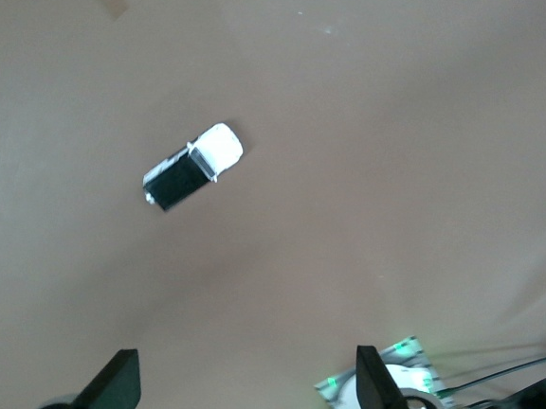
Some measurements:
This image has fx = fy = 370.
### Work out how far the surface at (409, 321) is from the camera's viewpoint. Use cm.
61 centimetres, roughly.

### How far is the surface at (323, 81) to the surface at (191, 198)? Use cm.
~23 centimetres

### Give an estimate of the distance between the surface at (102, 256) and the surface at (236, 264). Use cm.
Close to 19 centimetres.

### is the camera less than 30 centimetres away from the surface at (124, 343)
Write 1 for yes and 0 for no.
0

